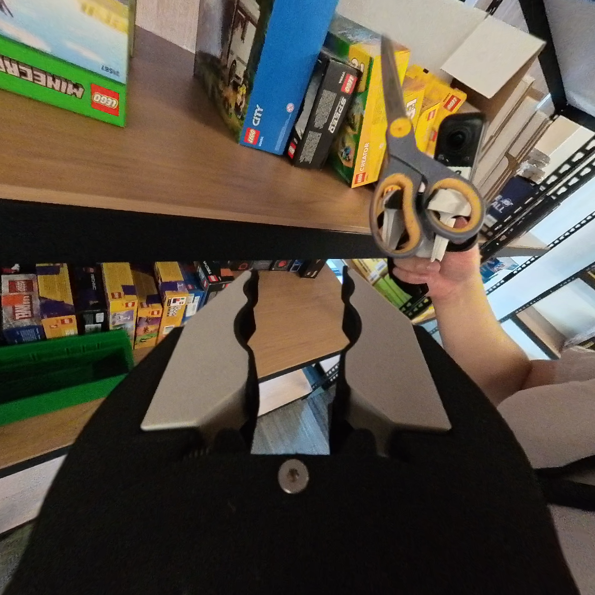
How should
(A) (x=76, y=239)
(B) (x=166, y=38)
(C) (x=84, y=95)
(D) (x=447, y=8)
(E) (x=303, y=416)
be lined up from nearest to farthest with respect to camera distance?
(A) (x=76, y=239), (C) (x=84, y=95), (D) (x=447, y=8), (B) (x=166, y=38), (E) (x=303, y=416)

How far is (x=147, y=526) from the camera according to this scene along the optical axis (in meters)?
0.045

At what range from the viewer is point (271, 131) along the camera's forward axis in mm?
380

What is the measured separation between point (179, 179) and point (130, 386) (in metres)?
0.230

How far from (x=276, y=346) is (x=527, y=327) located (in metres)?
2.318

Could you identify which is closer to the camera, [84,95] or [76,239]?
[76,239]

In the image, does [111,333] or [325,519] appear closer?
[325,519]

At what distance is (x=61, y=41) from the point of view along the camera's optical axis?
0.666ft

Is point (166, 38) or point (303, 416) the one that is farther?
point (303, 416)

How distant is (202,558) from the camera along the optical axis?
0.042m

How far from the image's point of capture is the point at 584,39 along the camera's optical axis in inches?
35.40

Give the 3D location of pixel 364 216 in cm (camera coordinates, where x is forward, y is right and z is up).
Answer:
(41.2, 10.8, 12.9)

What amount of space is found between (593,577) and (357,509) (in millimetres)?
257

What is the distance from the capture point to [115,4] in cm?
19.9

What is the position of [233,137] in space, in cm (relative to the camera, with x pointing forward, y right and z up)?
(38.3, -9.2, 23.7)

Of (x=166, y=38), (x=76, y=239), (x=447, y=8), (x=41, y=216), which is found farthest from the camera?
(x=166, y=38)

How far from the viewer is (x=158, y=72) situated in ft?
1.345

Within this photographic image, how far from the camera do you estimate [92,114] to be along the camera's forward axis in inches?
9.58

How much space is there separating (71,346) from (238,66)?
1.848ft

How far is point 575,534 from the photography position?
0.184 m

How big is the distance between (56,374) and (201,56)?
65.7 cm

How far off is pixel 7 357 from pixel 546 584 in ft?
2.244

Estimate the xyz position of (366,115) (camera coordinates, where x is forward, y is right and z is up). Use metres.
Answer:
(0.384, 0.104, 0.272)
